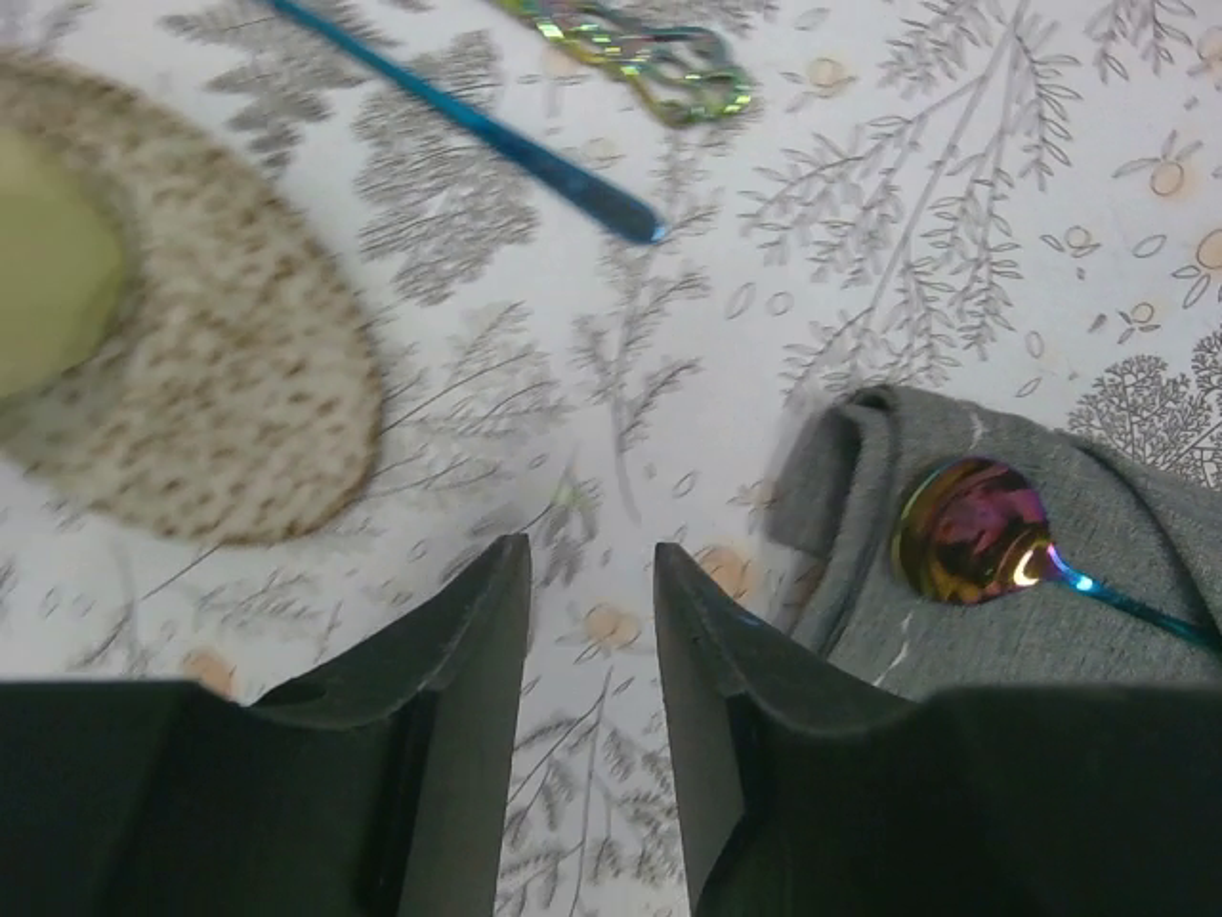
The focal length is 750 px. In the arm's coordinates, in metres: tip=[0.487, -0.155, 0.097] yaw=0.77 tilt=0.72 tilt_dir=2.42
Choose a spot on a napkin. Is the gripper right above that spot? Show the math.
Napkin: pixel (1138, 530)
Spot straight below the gripper: (610, 483)
Gap right in the image ~ 0.139 m
Gap up in the image ~ -0.005 m
Image right, in the arm's axes = (cos(yaw), sin(yaw)) = (cos(0.77), sin(0.77)) = (0.718, 0.696)
Image up, in the arm's axes = (-sin(yaw), cos(yaw)) = (-0.696, 0.718)
Move = gap right * image right + gap up * image up = 0.139 * (0.718, 0.696) + (-0.005) * (-0.696, 0.718) = (0.103, 0.093) m
Target = tip + move = (0.487, -0.155) + (0.103, 0.093) = (0.590, -0.062) m
Distance to move = sqrt(0.103**2 + 0.093**2) = 0.139 m
Lined up (within 0.02 m)? 0.139 >= 0.02, so no
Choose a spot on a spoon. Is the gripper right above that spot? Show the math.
Spoon: pixel (974, 535)
Spot straight below the gripper: (610, 483)
Gap right in the image ~ 0.089 m
Gap up in the image ~ -0.003 m
Image right, in the arm's axes = (cos(yaw), sin(yaw)) = (cos(0.77), sin(0.77)) = (0.718, 0.696)
Image up, in the arm's axes = (-sin(yaw), cos(yaw)) = (-0.696, 0.718)
Move = gap right * image right + gap up * image up = 0.089 * (0.718, 0.696) + (-0.003) * (-0.696, 0.718) = (0.066, 0.060) m
Target = tip + move = (0.487, -0.155) + (0.066, 0.060) = (0.553, -0.095) m
Distance to move = sqrt(0.066**2 + 0.060**2) = 0.089 m
Lined up (within 0.02 m)? 0.089 >= 0.02, so no
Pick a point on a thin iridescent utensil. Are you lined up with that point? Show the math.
Thin iridescent utensil: pixel (631, 218)
Spot straight below the gripper: (610, 483)
Gap right in the image ~ 0.004 m
Gap up in the image ~ 0.076 m
Image right, in the arm's axes = (cos(yaw), sin(yaw)) = (cos(0.77), sin(0.77)) = (0.718, 0.696)
Image up, in the arm's axes = (-sin(yaw), cos(yaw)) = (-0.696, 0.718)
Move = gap right * image right + gap up * image up = 0.004 * (0.718, 0.696) + 0.076 * (-0.696, 0.718) = (-0.050, 0.057) m
Target = tip + move = (0.487, -0.155) + (-0.050, 0.057) = (0.437, -0.098) m
Distance to move = sqrt((-0.050)**2 + 0.057**2) = 0.076 m
Lined up (within 0.02 m)? 0.076 >= 0.02, so no
